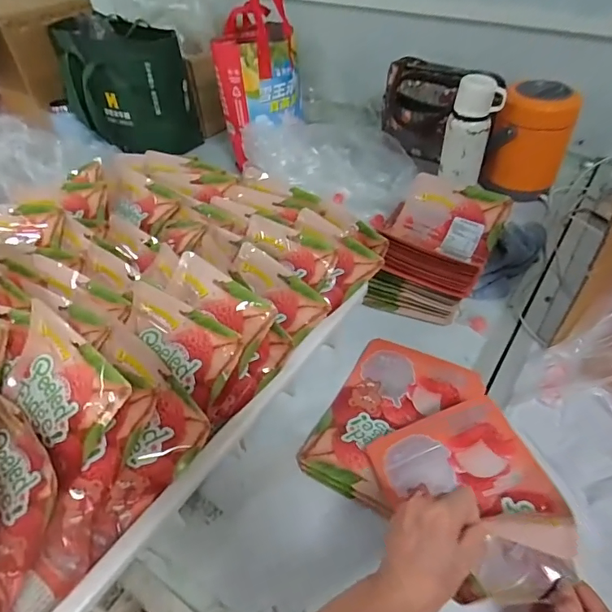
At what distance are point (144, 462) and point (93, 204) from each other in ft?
1.490

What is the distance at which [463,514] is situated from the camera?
36.8cm

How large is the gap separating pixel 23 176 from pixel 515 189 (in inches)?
37.38

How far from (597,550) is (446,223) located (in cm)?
51.0

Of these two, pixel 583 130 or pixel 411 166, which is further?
pixel 583 130

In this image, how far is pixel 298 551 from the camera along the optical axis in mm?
489

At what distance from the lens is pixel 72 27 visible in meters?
1.110

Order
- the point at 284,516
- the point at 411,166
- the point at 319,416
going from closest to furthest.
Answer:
the point at 284,516 → the point at 319,416 → the point at 411,166

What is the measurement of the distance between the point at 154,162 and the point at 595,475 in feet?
2.744

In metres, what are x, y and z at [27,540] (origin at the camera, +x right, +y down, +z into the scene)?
(-0.245, 0.206, 0.401)

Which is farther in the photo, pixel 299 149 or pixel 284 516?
pixel 299 149

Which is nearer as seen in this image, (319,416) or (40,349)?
(40,349)

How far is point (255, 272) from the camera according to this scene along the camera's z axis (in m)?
0.611

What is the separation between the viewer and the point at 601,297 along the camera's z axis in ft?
2.029

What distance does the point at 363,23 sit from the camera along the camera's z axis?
1233 mm

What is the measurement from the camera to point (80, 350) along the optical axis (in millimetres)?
436

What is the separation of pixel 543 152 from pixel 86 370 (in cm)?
85.7

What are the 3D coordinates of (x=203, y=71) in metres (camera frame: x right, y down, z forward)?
(-0.256, -0.588, 1.166)

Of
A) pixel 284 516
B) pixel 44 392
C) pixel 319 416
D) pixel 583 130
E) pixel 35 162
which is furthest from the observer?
pixel 583 130

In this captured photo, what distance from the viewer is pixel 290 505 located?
51.2cm

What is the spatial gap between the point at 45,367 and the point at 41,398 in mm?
34

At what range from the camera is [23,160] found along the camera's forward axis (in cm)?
86.1

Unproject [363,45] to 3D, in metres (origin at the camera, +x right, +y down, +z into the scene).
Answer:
(0.158, -0.710, 1.261)
